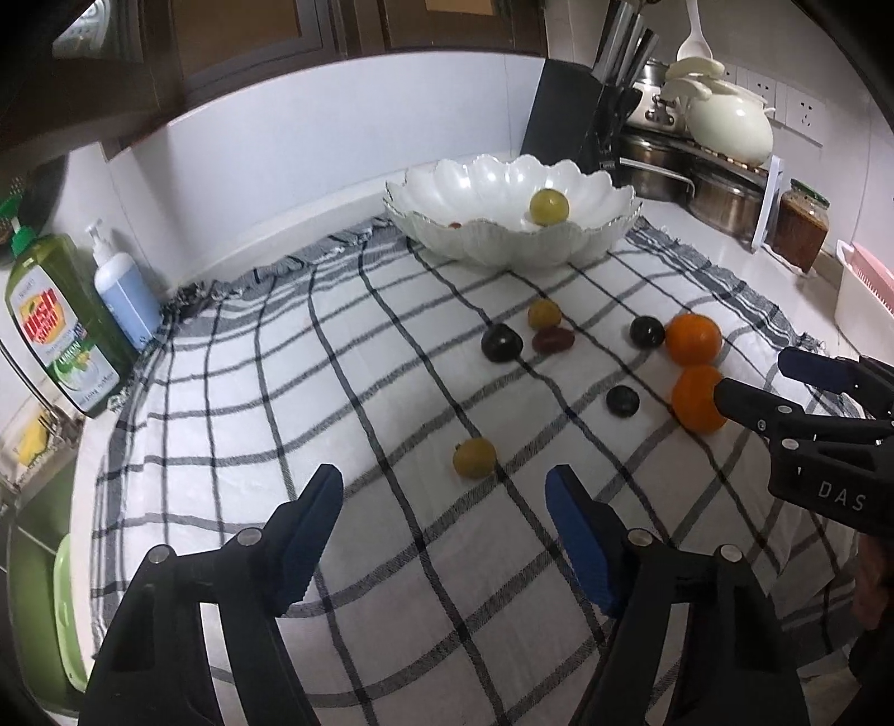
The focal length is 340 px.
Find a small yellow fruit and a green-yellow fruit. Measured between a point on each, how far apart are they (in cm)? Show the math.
Small yellow fruit: at (476, 454), depth ~ 17.5 cm
Green-yellow fruit: at (547, 208), depth ~ 34.7 cm
Difference in the image plane ~ 25.8 cm
Depth difference = 34.7 - 17.5 = 17.2 cm
Total distance = sqrt(difference in the image plane**2 + depth difference**2) = sqrt(25.8**2 + 17.2**2) = 31.0 cm
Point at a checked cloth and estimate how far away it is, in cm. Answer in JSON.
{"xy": [445, 609], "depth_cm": 13.7}
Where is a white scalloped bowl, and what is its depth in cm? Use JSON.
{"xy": [485, 195], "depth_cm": 42.2}
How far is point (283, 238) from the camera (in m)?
0.388
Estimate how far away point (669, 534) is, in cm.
14.2
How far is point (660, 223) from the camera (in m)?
0.396
